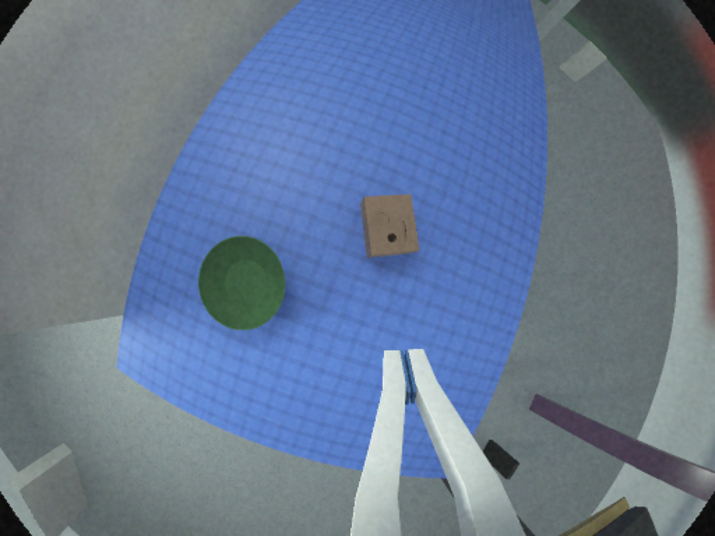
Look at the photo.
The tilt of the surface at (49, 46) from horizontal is 90°.
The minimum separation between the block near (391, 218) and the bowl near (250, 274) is 10.1 cm.
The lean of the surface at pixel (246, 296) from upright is 90°.
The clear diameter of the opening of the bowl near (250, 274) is 10.7 cm.
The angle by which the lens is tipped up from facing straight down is 8°.
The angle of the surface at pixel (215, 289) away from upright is 48°.
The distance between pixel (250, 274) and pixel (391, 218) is 18.5 cm.
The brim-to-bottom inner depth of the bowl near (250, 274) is 2.6 cm.
